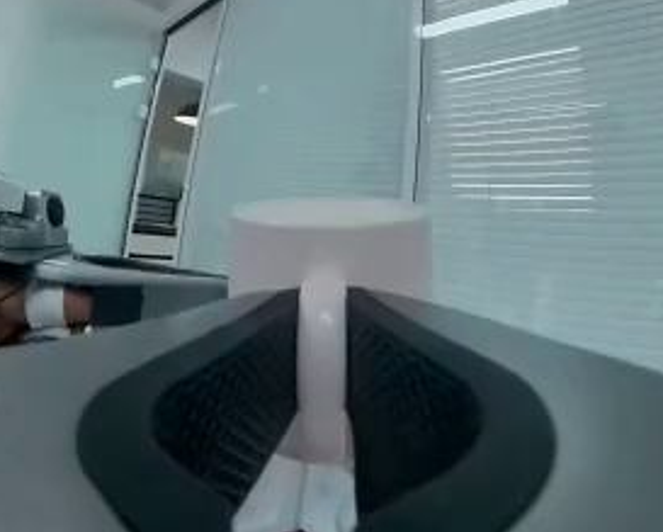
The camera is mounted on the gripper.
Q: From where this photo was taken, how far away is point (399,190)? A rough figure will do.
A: Somewhere near 99 centimetres.
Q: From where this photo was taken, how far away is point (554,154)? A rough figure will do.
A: Somewhere near 70 centimetres.
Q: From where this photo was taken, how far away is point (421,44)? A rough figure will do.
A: Somewhere near 88 centimetres.
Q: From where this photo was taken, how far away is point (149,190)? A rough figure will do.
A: Somewhere near 259 centimetres.
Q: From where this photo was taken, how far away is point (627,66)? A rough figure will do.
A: Somewhere near 54 centimetres.
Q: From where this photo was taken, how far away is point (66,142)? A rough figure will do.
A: Somewhere near 216 centimetres.
